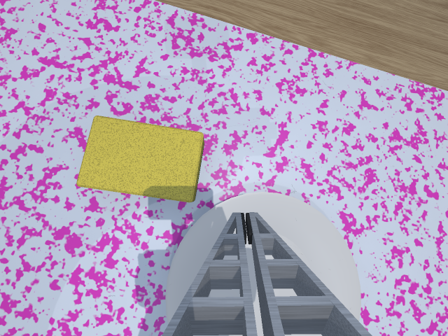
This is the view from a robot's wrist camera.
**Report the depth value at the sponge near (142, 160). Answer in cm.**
20

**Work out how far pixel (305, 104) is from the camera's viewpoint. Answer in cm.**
26

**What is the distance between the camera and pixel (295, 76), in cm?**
26

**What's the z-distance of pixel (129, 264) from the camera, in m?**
0.21

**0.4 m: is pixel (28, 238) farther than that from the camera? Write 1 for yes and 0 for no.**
0

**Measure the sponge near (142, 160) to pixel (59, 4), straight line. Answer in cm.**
24

